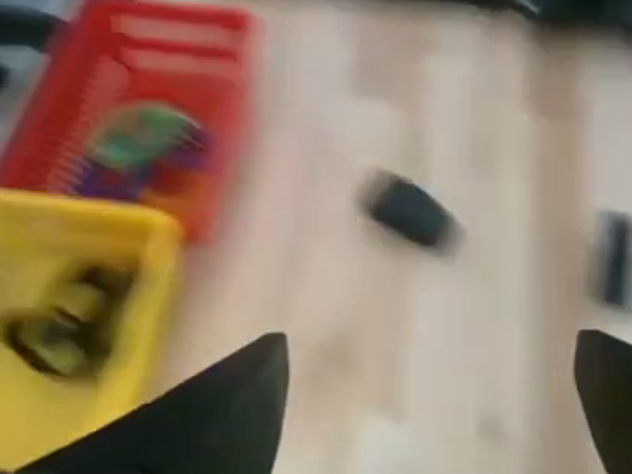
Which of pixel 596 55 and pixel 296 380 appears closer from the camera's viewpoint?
pixel 296 380

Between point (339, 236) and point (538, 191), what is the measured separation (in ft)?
0.449

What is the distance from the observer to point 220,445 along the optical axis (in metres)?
0.074

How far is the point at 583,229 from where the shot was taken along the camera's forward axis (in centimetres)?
34.2

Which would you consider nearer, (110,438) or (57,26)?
(110,438)

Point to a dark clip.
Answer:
[67, 323]

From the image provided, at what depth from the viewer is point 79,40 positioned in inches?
14.41

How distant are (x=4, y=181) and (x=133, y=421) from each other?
0.290 metres

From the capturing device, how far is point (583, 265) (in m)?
0.330

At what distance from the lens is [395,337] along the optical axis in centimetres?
31.8

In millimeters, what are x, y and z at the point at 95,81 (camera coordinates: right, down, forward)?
(-138, -98, 376)

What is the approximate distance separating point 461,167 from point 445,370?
0.141 metres

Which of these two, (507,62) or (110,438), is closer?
(110,438)

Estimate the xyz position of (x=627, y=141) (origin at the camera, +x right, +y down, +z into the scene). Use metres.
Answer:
(0.223, -0.069, 0.373)

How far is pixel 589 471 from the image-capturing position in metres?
0.274

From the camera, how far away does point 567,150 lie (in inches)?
14.65

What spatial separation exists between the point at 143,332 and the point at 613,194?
302 mm

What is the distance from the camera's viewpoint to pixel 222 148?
333mm
